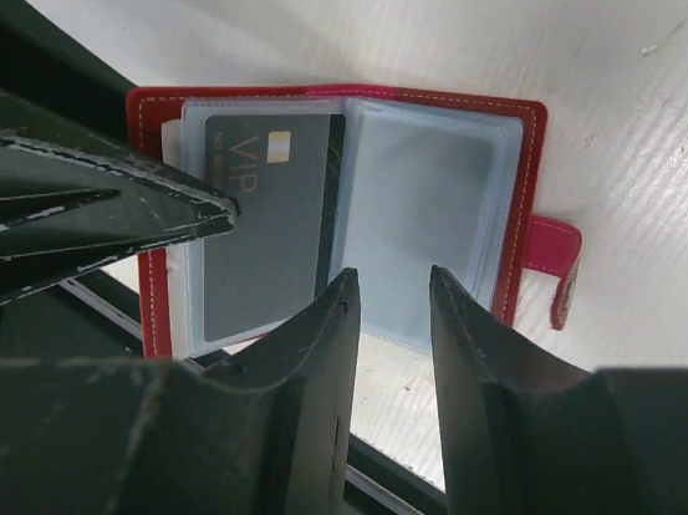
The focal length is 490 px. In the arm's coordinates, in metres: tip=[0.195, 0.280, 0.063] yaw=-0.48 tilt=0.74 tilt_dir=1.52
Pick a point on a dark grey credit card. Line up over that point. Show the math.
Dark grey credit card: at (271, 161)
Spot straight below the gripper: (441, 240)
Offset right in the picture: about -0.052 m
Offset up in the picture: about 0.034 m
Picture right, in the arm's axes = (cos(yaw), sin(yaw)) = (cos(-0.48), sin(-0.48)) = (0.887, -0.462)
Picture up, in the arm's axes = (-sin(yaw), cos(yaw)) = (0.462, 0.887)
Move = offset right * picture right + offset up * picture up = -0.052 * (0.887, -0.462) + 0.034 * (0.462, 0.887) = (-0.030, 0.054) m
New position = tip + move = (0.195, 0.280) + (-0.030, 0.054) = (0.165, 0.334) m
Distance to move = sqrt((-0.030)^2 + 0.054^2) = 0.062 m
Lined up already (within 0.02 m)? 0.062 >= 0.02, so no
